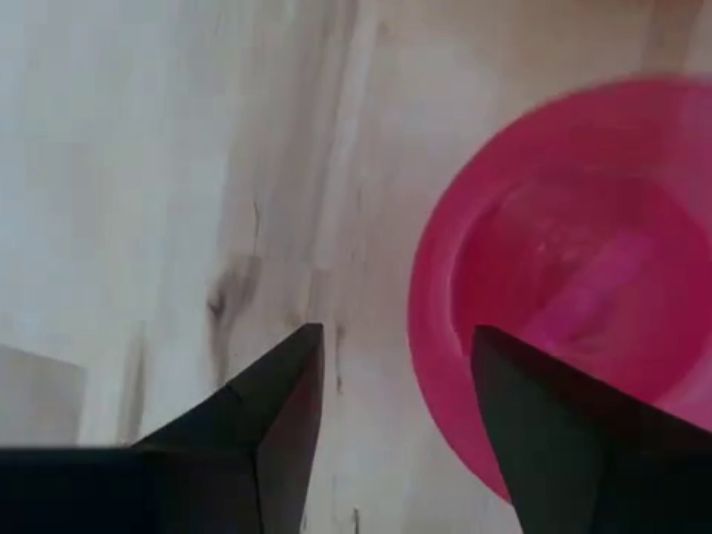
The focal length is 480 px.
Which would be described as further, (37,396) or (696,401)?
(37,396)

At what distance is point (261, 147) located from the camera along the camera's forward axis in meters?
0.170

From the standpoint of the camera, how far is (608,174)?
15.0 centimetres

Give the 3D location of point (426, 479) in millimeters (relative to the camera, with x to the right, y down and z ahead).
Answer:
(25, 76, 171)

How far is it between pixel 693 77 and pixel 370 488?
0.573 feet

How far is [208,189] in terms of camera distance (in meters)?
0.174

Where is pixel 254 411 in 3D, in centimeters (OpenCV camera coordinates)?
(-1.4, 2.0, 6.5)

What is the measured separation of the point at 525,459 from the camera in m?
0.081

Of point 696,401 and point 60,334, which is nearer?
point 696,401

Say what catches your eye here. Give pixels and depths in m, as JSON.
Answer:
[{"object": "red-pink bowl", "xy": [594, 282], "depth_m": 0.152}]

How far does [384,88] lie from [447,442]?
0.409 feet

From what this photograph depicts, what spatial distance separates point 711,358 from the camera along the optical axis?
147mm

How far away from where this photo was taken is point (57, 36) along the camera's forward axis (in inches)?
6.97

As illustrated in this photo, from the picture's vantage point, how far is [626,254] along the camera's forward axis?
15.0cm

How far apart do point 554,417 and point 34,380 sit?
196 millimetres

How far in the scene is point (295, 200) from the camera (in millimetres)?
170
